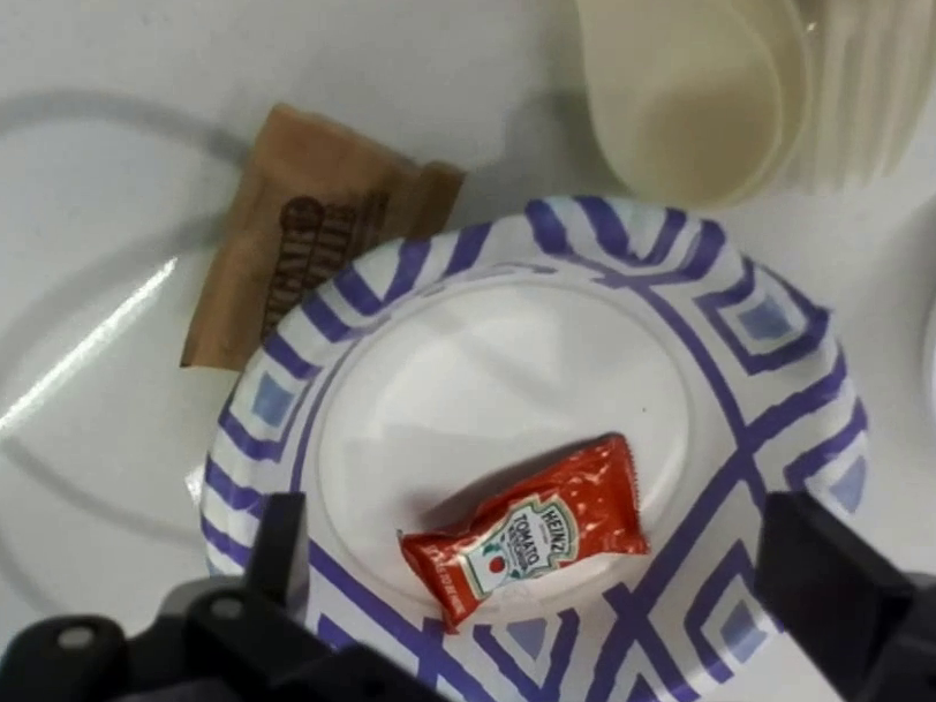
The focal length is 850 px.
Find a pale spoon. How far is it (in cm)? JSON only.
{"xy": [706, 102], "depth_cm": 17.7}
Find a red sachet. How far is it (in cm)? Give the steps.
Location: (527, 541)
Edge pixels: (429, 591), (636, 489)
Span in the image = √((636 − 429)² + (591 − 489)²) = 231 px
Actual span ≈ 6.6 cm
Depth = focal length × actual span ÷ span in the image = 850 × 6.6 ÷ 231 = 24.3 cm
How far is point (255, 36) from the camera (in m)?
0.177
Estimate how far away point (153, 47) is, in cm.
17.6
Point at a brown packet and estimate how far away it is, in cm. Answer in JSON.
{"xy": [300, 246], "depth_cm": 18.8}
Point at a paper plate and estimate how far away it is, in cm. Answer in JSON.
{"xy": [515, 351], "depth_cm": 21.8}
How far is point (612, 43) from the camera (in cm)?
17.3
